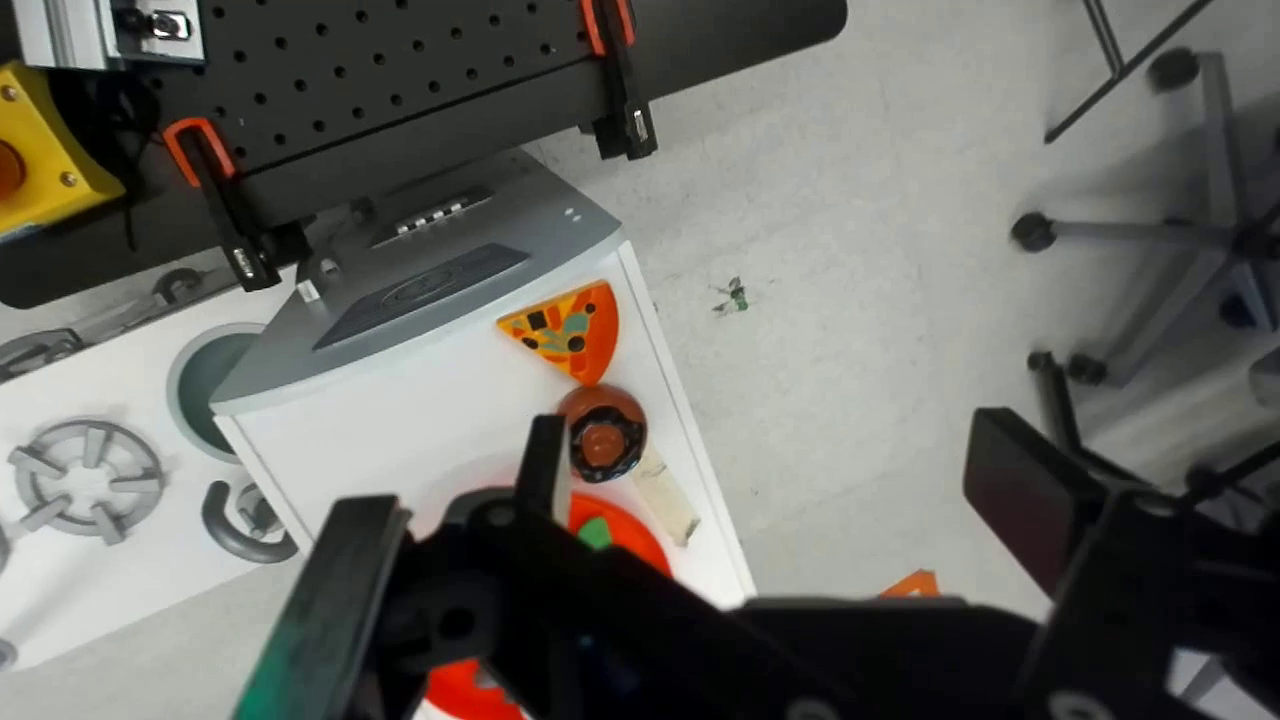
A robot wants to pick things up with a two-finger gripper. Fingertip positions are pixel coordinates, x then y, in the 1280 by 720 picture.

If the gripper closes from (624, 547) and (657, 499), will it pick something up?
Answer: Yes

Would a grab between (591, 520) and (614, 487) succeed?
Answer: Yes

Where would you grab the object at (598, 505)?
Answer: [[564, 487], [668, 543]]

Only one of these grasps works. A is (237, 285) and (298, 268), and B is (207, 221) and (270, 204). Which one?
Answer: B

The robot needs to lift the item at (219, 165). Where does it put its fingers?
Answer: [[197, 218], [269, 189]]

